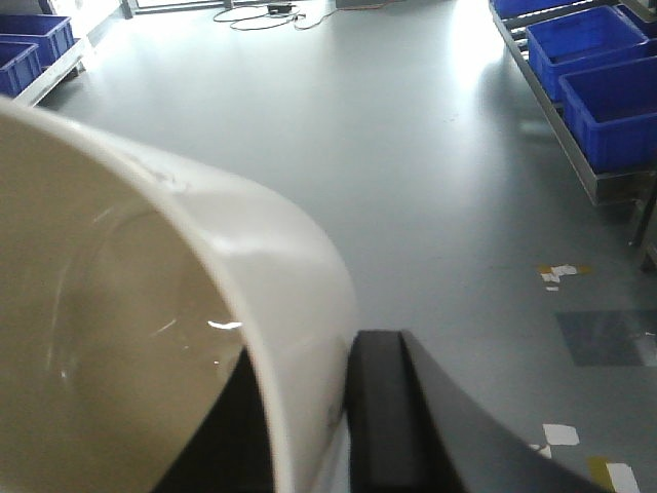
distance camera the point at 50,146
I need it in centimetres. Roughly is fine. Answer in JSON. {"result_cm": 14}
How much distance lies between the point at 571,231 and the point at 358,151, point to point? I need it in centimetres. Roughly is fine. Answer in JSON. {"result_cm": 87}
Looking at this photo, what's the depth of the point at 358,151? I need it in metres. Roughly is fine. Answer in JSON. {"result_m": 2.09}
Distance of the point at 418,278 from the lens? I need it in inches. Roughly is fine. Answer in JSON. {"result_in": 60}
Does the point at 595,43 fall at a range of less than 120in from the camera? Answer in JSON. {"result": true}
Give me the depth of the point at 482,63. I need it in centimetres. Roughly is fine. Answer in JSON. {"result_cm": 261}
